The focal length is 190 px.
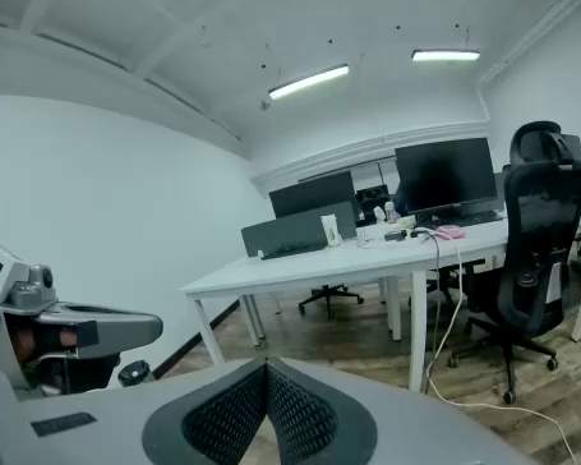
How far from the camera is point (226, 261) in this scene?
2.465 metres

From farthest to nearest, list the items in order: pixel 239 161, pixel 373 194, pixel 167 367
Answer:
1. pixel 239 161
2. pixel 373 194
3. pixel 167 367

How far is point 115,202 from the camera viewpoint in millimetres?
1270

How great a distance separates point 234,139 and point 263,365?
4.393 meters

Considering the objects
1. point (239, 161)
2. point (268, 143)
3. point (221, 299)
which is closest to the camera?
point (221, 299)

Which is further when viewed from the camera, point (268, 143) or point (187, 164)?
point (268, 143)

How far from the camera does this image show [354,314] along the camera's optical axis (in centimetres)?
166.2

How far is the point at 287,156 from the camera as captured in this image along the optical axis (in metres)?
3.901

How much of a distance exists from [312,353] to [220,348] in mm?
894

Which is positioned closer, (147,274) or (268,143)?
(147,274)

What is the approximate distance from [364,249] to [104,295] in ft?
5.740

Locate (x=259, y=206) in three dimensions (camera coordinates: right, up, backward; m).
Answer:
(-0.613, 0.535, -3.882)

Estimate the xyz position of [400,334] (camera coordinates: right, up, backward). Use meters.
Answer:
(0.795, -0.690, -1.162)

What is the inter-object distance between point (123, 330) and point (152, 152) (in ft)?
7.648

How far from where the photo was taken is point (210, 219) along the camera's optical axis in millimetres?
2393

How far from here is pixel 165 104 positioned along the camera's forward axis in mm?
2121

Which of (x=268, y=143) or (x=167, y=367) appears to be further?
(x=268, y=143)

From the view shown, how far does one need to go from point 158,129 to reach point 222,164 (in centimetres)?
120.4

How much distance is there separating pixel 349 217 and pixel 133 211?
5.814 feet

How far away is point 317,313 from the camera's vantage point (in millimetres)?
1855

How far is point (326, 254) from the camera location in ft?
3.343

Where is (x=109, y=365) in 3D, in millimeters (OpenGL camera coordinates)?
(-160, -112, -102)

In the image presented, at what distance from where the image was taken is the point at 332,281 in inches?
29.82
